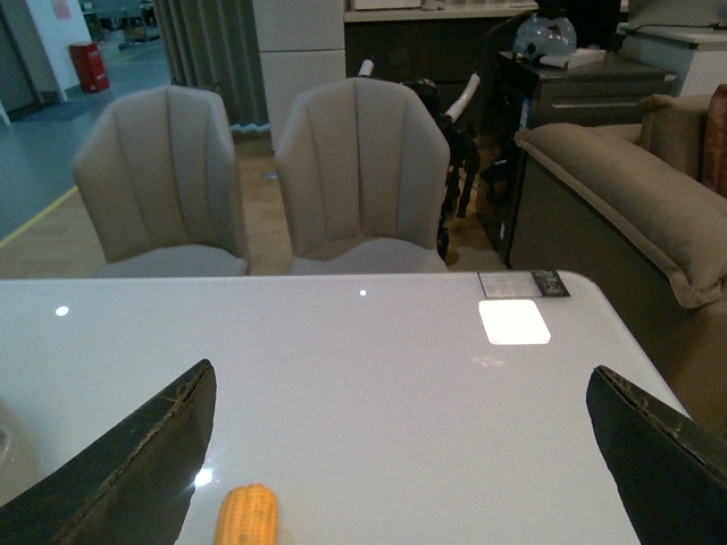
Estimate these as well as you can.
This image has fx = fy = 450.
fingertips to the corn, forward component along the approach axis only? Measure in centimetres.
15.0 cm.
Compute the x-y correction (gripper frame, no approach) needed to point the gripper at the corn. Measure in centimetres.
Left: 10.5 cm; down: 28.6 cm.
